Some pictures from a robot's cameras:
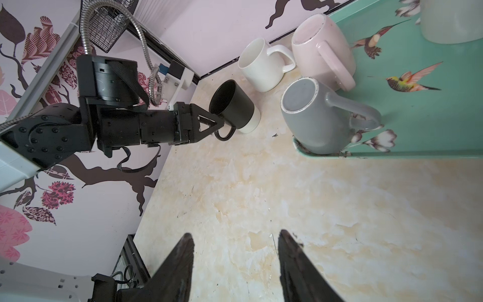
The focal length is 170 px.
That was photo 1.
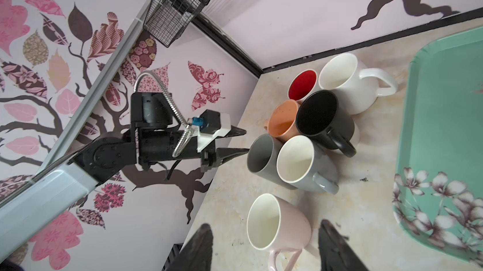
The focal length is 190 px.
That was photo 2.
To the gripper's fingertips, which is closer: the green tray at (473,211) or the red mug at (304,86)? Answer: green tray
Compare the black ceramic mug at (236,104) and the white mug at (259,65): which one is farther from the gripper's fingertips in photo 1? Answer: white mug
